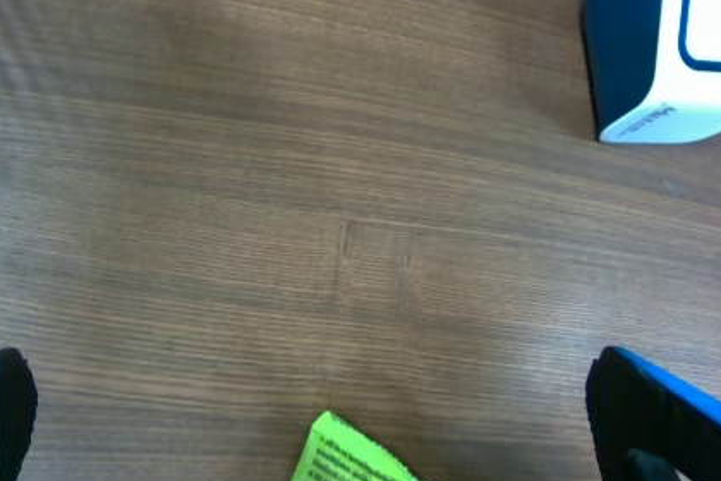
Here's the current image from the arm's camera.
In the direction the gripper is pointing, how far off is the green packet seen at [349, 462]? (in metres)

0.107

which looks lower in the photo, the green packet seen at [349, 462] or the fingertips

The green packet seen at [349, 462]

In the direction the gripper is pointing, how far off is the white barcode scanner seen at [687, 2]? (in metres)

0.231

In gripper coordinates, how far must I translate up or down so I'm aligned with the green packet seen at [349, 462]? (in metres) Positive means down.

0.163

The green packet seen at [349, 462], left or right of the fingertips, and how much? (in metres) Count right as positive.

0.017

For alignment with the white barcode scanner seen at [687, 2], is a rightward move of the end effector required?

Yep

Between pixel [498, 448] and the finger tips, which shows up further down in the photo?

Pixel [498, 448]

